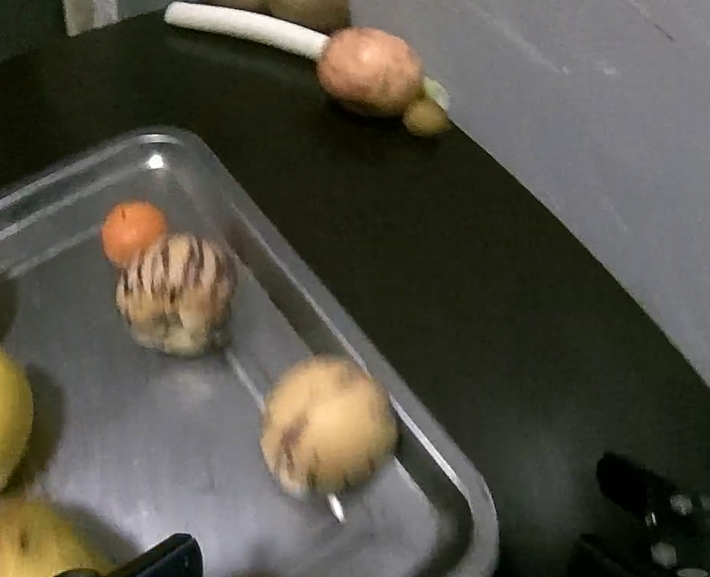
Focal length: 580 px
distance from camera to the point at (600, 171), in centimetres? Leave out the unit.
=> 31.4
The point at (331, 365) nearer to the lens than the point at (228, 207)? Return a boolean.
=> True
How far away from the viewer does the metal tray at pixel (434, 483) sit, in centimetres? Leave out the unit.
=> 22.4
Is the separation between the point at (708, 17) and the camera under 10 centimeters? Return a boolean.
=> False
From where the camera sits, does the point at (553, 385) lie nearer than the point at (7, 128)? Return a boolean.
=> True
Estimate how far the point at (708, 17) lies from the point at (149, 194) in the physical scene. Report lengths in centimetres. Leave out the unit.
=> 30.6
